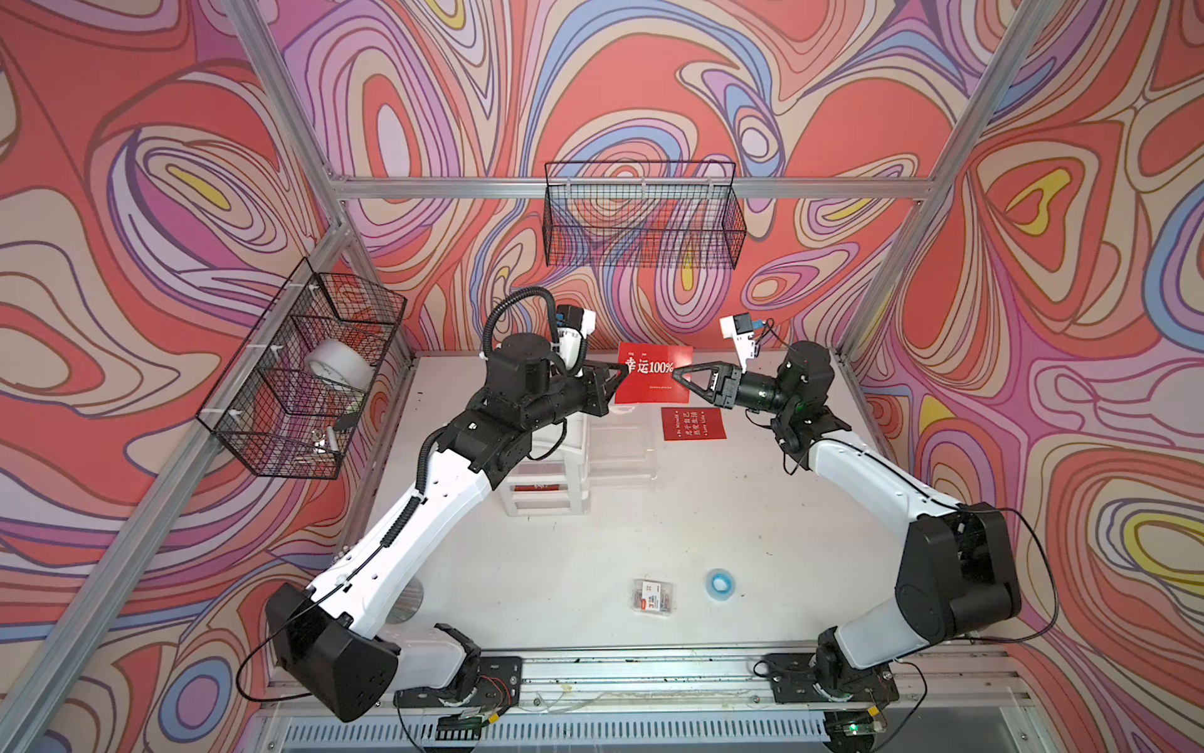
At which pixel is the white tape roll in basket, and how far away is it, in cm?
(328, 358), 76.7 cm
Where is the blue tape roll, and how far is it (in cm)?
(721, 583), 84.6 cm
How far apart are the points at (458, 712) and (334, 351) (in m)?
0.61
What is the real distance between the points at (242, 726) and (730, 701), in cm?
75.2
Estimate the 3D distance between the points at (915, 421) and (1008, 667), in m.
0.46
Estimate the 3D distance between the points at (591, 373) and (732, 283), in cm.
66.7
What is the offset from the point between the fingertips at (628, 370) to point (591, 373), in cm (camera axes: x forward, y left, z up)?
-9.7, 5.3, -0.9
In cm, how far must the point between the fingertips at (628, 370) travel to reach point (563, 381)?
12.7
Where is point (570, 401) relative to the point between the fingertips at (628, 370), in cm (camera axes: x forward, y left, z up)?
-9.4, 8.0, -4.6
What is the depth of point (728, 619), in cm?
82.1
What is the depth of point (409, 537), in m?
0.44
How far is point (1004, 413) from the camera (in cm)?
76.9
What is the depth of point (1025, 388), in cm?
72.6
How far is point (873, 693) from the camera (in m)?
0.73
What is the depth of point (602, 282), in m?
1.11
